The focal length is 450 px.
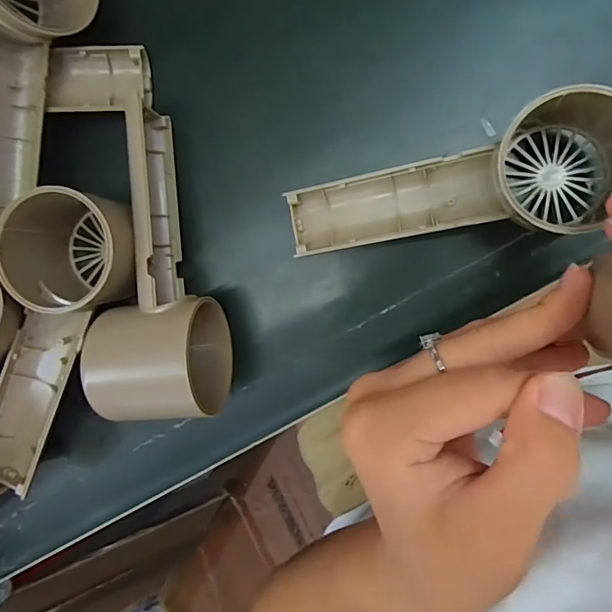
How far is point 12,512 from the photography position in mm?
289

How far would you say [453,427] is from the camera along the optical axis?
0.14 meters

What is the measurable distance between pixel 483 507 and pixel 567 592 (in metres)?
0.12

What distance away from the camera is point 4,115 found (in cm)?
22.5

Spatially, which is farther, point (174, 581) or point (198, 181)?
point (174, 581)

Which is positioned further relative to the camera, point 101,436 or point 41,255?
point 101,436

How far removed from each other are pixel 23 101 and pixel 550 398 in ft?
0.89

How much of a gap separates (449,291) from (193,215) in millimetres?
145

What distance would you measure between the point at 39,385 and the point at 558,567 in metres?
0.27

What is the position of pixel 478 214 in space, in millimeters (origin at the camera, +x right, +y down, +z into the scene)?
(81, -44, 207)

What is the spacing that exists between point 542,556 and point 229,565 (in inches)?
16.01

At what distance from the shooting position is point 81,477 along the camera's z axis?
0.913 feet

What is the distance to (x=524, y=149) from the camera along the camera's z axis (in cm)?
21.8

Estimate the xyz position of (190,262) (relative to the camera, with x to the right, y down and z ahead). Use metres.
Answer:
(-0.063, -0.025, 0.249)

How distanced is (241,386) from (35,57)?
0.665 feet

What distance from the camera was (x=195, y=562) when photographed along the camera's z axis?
502mm

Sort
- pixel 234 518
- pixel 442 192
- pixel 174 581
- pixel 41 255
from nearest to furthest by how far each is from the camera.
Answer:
pixel 442 192 < pixel 41 255 < pixel 174 581 < pixel 234 518

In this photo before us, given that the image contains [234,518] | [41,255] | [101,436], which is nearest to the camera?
[41,255]

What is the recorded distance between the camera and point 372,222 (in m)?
0.23

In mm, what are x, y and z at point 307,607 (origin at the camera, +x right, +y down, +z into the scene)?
(1, 153, 251)

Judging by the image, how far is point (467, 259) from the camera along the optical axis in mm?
234

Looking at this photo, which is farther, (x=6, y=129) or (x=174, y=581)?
(x=174, y=581)

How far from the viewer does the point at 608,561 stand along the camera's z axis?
0.22 meters
